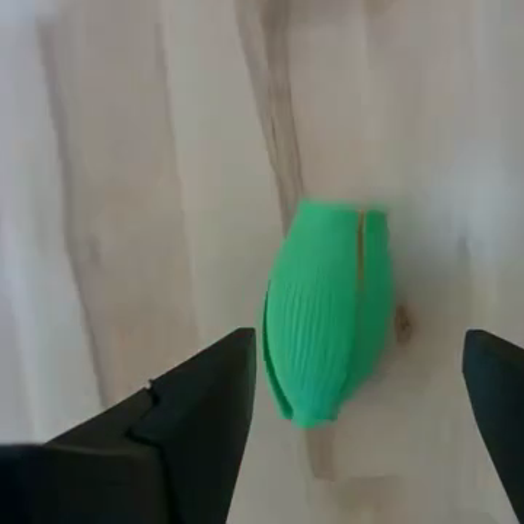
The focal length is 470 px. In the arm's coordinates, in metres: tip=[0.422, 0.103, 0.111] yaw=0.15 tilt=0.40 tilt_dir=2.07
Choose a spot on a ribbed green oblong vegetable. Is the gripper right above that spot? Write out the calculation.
Ribbed green oblong vegetable: at (329, 297)
Spot straight below the gripper: (373, 318)
Offset right in the picture ≈ -0.018 m
Offset up in the picture ≈ 0.009 m
Picture right, in the arm's axes = (cos(yaw), sin(yaw)) = (cos(0.15), sin(0.15)) = (0.989, 0.149)
Picture up, in the arm's axes = (-sin(yaw), cos(yaw)) = (-0.149, 0.989)
Move = offset right × picture right + offset up × picture up = -0.018 × (0.989, 0.149) + 0.009 × (-0.149, 0.989) = (-0.019, 0.006) m
New position = tip + move = (0.422, 0.103) + (-0.019, 0.006) = (0.403, 0.109) m
Distance to move = √((-0.019)² + 0.006²) = 0.01992 m
Lined up (within 0.02 m)? 0.01992 < 0.02, so yes
